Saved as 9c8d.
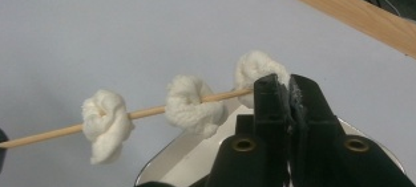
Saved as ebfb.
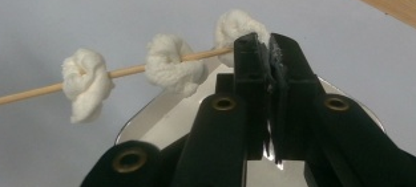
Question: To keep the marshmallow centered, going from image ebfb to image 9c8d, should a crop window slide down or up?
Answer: Down

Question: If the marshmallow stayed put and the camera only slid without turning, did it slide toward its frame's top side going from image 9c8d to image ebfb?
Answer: No

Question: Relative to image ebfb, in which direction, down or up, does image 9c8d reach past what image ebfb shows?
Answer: Up

